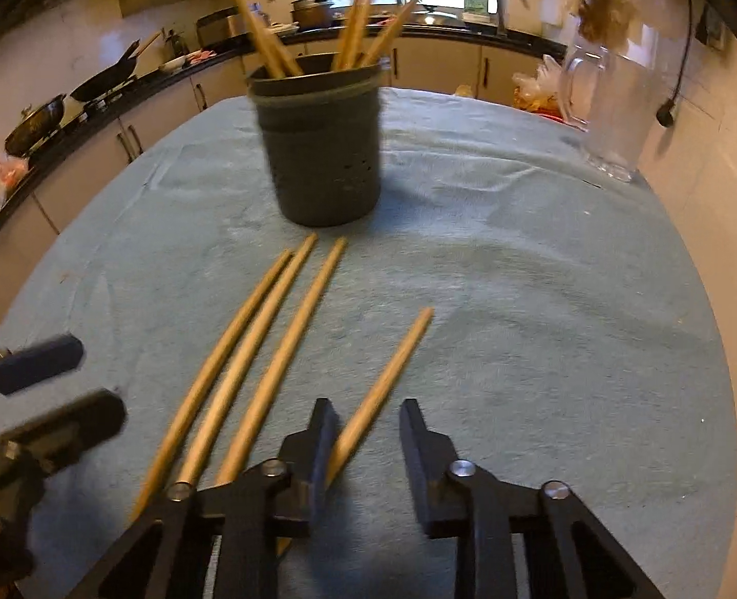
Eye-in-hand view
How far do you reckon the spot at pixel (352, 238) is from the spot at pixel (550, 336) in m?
0.129 m

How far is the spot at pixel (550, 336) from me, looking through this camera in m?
0.144 m

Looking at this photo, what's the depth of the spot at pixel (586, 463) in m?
0.103 m

